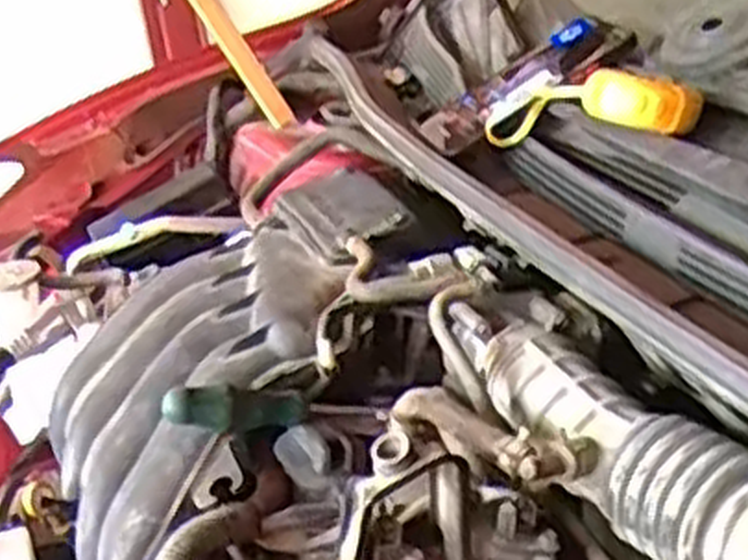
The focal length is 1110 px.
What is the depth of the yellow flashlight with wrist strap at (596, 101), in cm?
75.6
